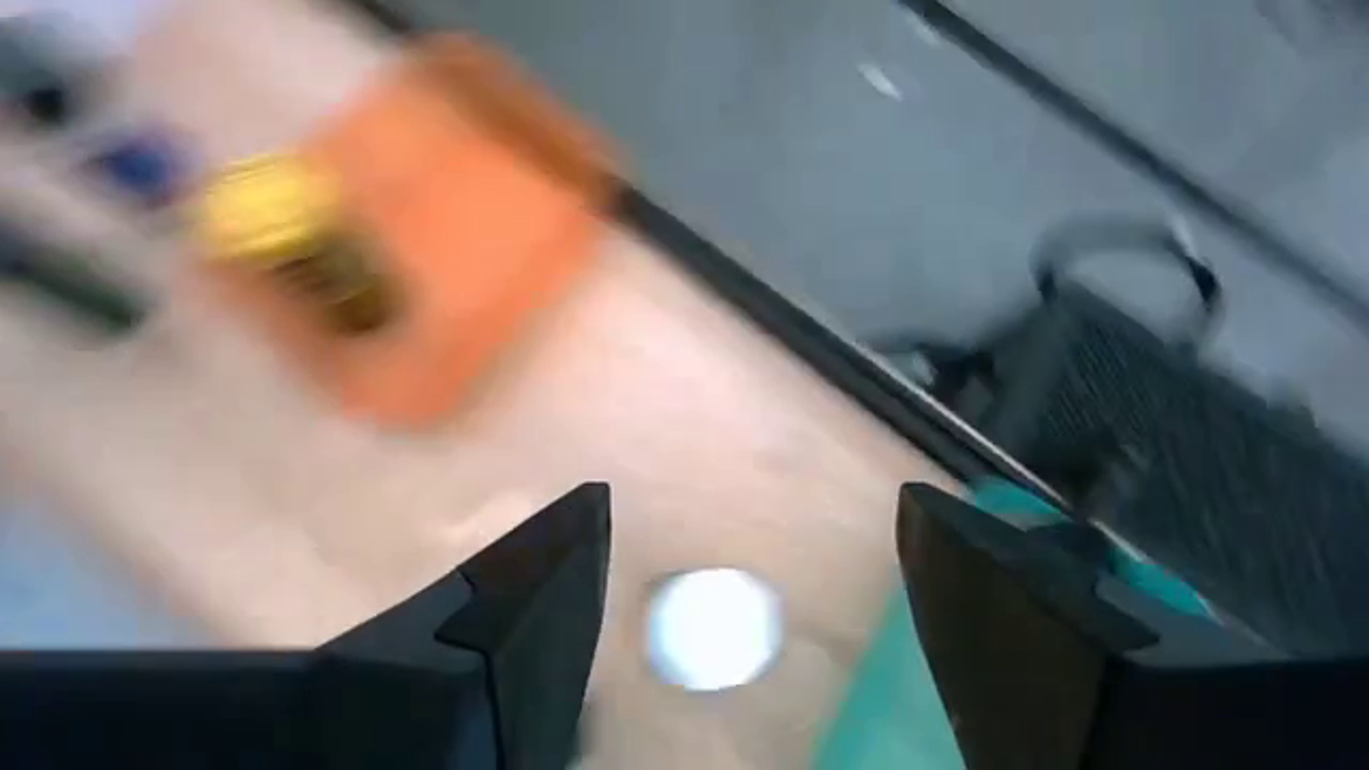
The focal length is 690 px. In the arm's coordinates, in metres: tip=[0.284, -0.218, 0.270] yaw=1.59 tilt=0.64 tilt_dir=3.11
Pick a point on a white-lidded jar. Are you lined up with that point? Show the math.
White-lidded jar: pixel (713, 627)
Where the gripper would land if it went straight down: (687, 565)
Gap right in the image ≈ 0.005 m
Gap up in the image ≈ -0.027 m
Image right, in the arm's axes = (cos(yaw), sin(yaw)) = (cos(1.59), sin(1.59)) = (-0.019, 1.000)
Image up, in the arm's axes = (-sin(yaw), cos(yaw)) = (-1.000, -0.019)
Move = gap right × image right + gap up × image up = 0.005 × (-0.019, 1.000) + (-0.027) × (-1.000, -0.019) = (0.027, 0.006) m
Target = tip + move = (0.284, -0.218) + (0.027, 0.006) = (0.311, -0.212) m
Distance to move = √(0.027² + 0.006²) = 0.028 m
Lined up (within 0.02 m)? 0.028 ≥ 0.02, so no
